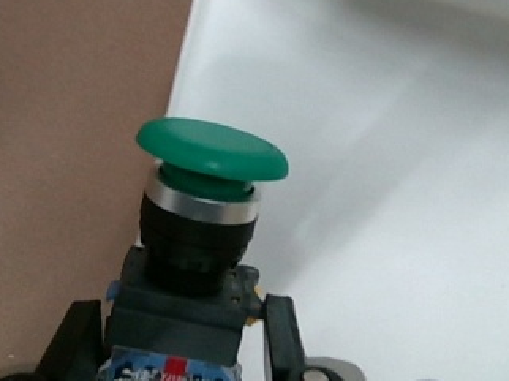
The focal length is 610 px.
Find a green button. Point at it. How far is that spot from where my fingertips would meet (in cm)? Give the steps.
Where the fingertips would meet: pixel (180, 329), depth ≈ 16.4 cm
Green button: pixel (211, 160), depth ≈ 14.8 cm
Forward = object depth − fingertip depth = 14.8 − 16.4 = -1.6 cm
Right of the fingertips ≈ 0.9 cm
Down from the fingertips ≈ -4.7 cm
Straight-line distance = √(forward² + right² + down²) = √((-1.6)² + 0.9² + (-4.7)²) = 5.0 cm
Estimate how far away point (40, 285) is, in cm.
28.1
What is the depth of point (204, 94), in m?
0.265
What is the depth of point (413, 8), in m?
0.258
